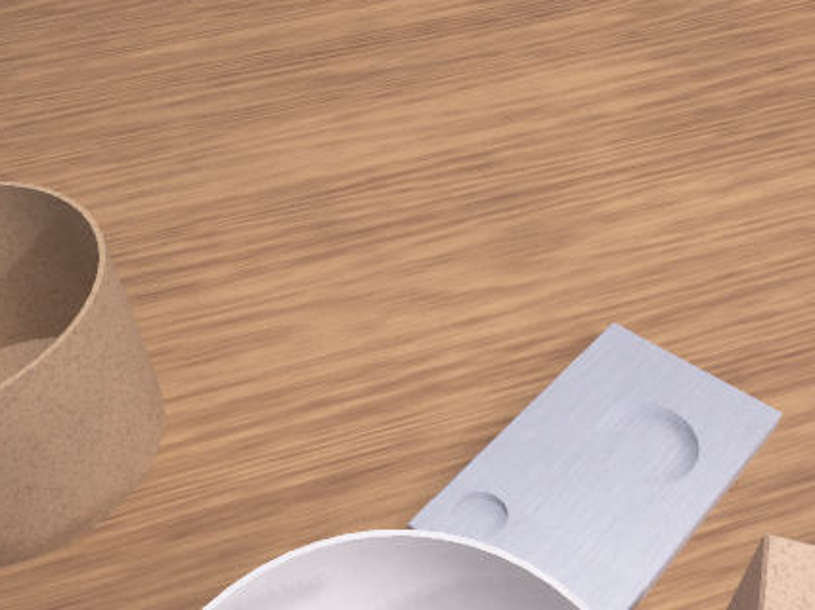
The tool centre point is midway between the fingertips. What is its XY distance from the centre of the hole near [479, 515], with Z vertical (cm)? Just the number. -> 8
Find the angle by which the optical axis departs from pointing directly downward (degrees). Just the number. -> 46
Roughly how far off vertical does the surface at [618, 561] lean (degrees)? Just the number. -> 90
